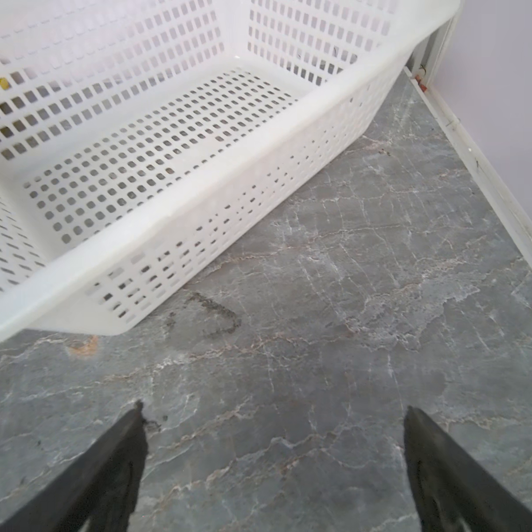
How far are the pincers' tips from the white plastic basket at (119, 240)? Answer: Approximately 0.08 m.
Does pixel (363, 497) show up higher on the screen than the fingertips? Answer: No.
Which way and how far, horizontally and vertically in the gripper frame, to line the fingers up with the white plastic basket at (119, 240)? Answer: Left by 0.05 m and up by 0.05 m.
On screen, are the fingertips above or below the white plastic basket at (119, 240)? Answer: Below.
